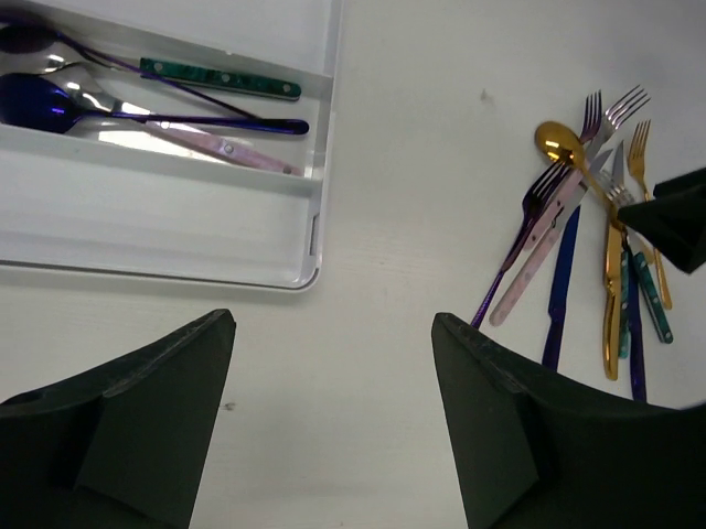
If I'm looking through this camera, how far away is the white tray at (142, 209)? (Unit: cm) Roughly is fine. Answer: About 31 centimeters.
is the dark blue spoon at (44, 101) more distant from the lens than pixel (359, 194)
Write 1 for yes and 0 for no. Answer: 0
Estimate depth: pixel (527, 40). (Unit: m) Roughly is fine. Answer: About 0.42 meters.
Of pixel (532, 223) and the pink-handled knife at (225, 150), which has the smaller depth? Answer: The pink-handled knife at (225, 150).
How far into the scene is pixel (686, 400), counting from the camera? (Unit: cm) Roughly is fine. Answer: About 49 centimeters.
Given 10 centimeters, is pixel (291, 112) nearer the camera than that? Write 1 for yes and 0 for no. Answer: 0
